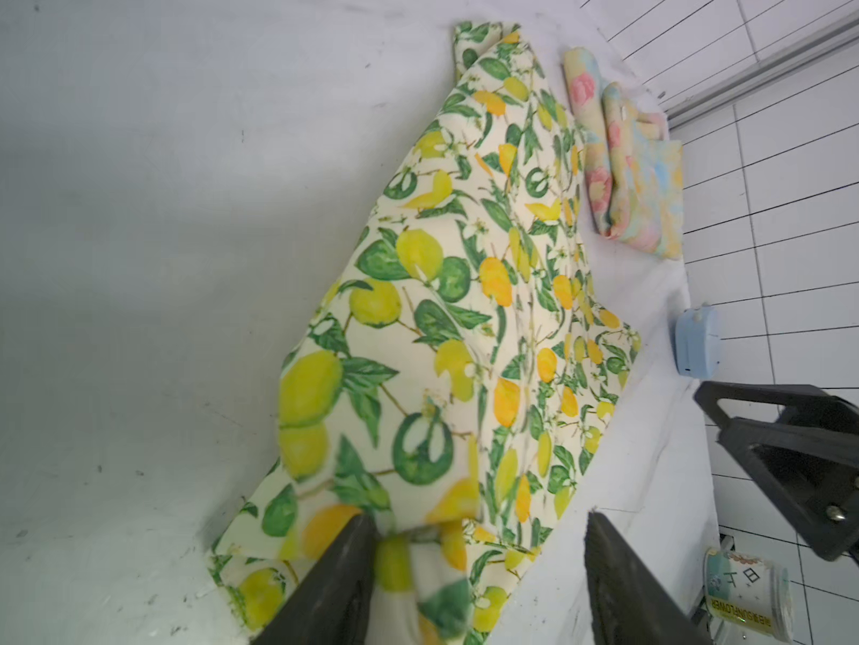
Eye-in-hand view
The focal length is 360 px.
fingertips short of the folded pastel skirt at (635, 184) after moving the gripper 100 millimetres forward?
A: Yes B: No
A
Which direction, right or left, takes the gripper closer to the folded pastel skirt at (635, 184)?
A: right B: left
A
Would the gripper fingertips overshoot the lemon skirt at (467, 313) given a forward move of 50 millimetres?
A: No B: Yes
A
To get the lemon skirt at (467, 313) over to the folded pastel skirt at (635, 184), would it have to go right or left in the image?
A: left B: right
B
